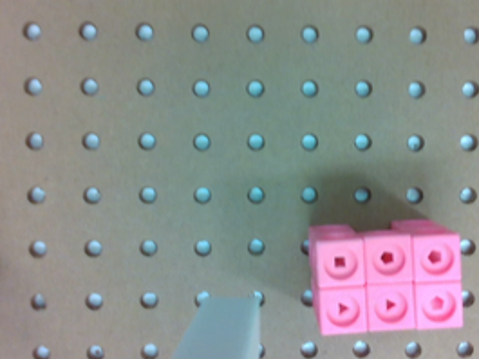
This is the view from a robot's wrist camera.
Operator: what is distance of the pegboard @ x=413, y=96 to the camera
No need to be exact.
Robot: Around 26 centimetres.
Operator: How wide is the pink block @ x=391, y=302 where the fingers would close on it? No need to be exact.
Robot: roughly 2 centimetres
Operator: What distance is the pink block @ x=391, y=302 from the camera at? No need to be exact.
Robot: 23 centimetres or so.
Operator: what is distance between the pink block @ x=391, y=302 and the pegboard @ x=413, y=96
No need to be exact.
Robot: The distance is about 10 centimetres.
